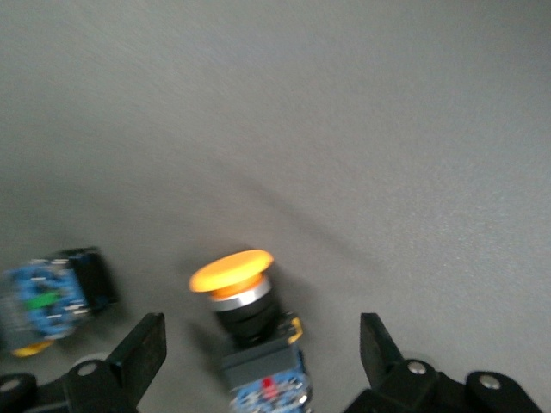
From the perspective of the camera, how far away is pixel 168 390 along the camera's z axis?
179 mm

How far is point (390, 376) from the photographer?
10.1 cm

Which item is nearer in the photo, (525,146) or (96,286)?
(96,286)

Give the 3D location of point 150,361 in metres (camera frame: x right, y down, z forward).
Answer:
(-0.053, 0.064, 0.137)

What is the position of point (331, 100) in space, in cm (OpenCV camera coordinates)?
(2.9, -5.8, 17.8)

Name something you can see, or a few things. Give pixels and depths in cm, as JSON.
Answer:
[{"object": "yellow-capped switch", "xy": [245, 314], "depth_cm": 15.1}]

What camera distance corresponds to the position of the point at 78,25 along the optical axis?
172 mm

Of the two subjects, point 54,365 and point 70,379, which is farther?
point 54,365

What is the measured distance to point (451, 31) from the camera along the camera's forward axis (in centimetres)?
17.9

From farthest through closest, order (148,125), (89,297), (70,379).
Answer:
(148,125), (89,297), (70,379)

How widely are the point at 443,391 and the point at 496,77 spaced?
16.6 cm

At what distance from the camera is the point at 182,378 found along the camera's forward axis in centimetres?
17.9

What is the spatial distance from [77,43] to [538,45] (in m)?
0.247

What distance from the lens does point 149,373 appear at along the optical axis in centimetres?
13.6

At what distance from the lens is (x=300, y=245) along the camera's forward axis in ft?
0.588

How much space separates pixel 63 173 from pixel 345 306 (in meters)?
0.166

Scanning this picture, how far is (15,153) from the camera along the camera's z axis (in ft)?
0.565

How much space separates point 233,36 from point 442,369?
0.214 m
